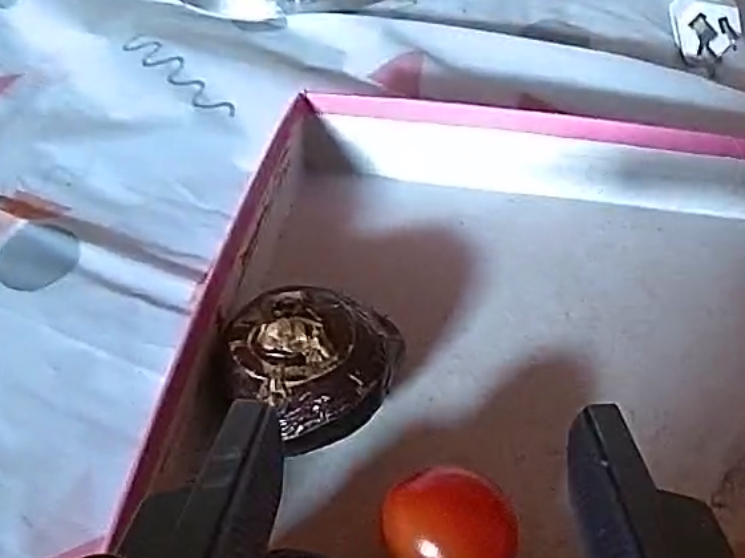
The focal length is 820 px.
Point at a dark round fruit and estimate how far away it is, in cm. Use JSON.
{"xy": [312, 356], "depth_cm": 19.3}
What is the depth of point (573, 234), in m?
0.262
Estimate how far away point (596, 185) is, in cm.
27.1
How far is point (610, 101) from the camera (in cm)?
30.3
